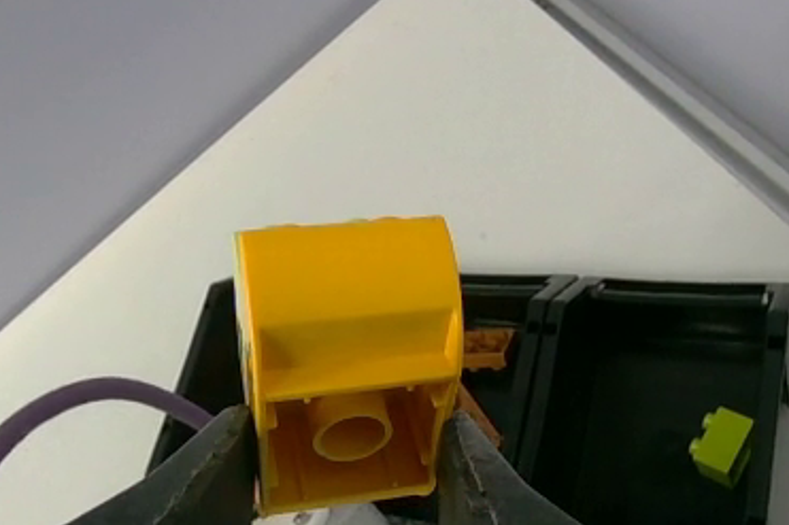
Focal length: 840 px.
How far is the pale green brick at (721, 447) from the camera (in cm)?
43.2
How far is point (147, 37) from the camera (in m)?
0.672
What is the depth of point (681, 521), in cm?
45.2
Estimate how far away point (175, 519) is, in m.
0.095
